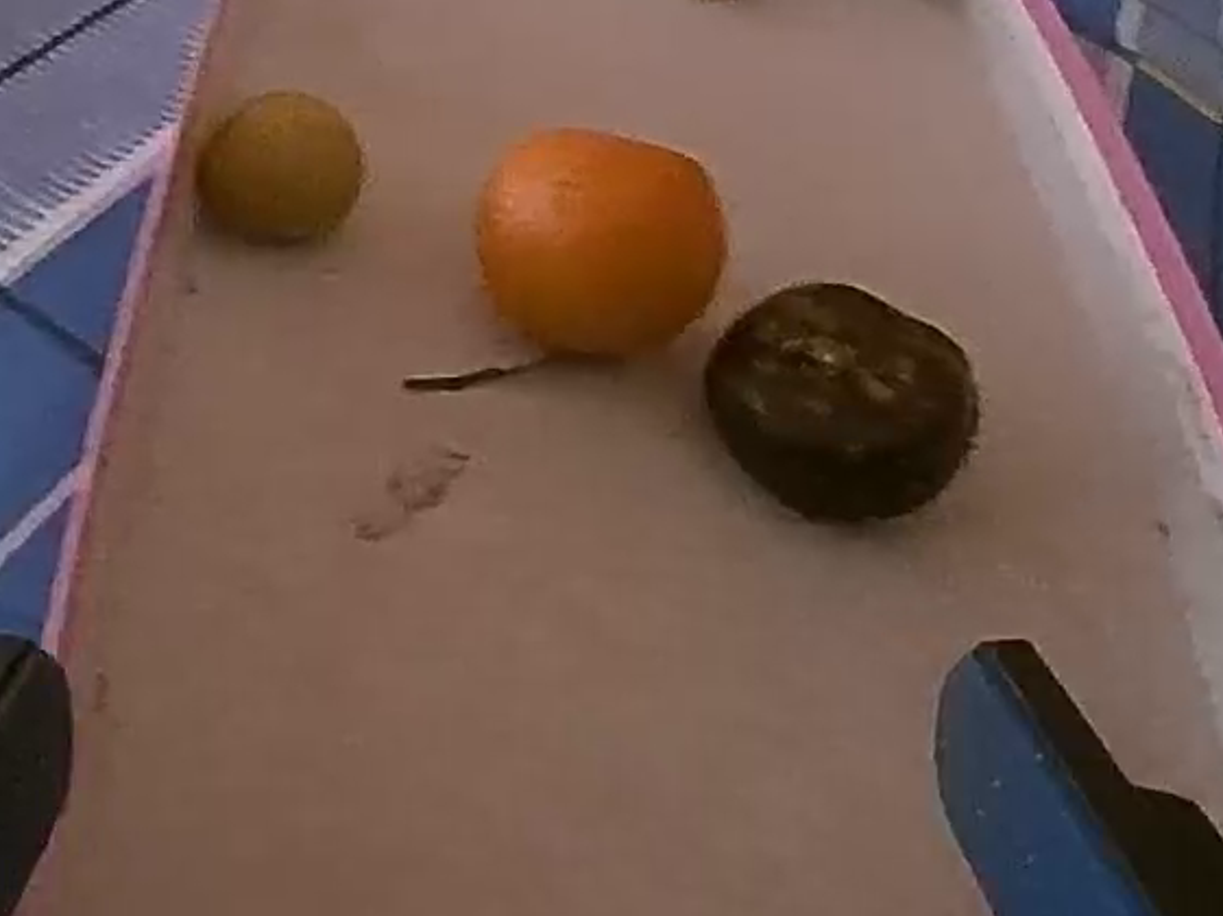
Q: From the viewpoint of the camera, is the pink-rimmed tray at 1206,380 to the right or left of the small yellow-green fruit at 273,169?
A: right
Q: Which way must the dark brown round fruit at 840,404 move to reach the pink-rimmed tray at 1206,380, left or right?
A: right
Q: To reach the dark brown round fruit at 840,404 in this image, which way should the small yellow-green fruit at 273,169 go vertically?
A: down
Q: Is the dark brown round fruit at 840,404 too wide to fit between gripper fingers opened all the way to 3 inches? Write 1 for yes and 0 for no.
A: 0
